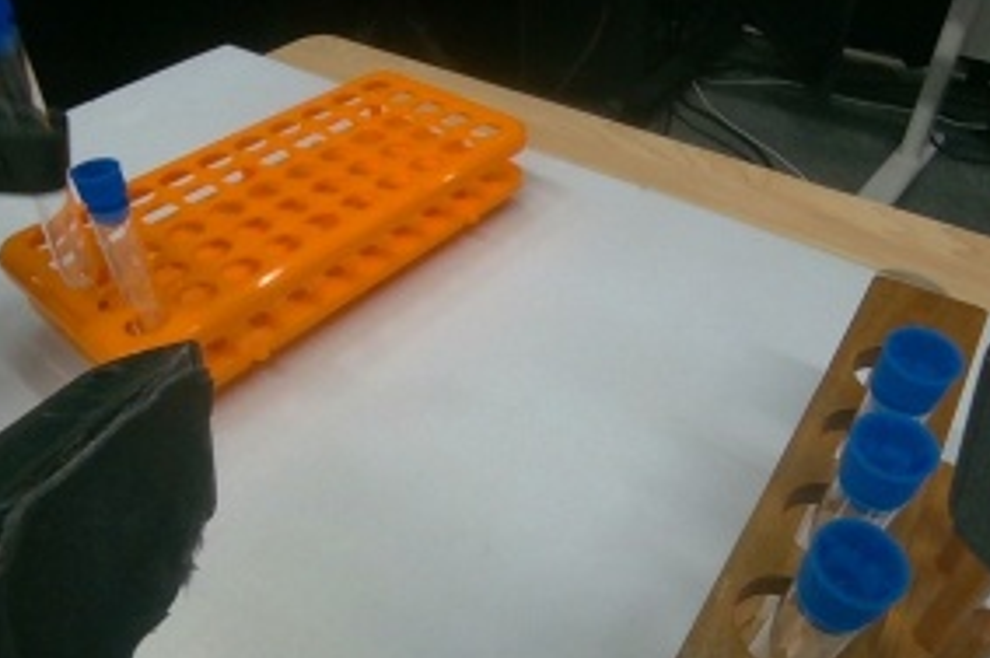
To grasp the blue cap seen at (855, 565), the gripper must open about 0.020 meters.
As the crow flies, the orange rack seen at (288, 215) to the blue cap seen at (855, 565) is 0.293 meters.
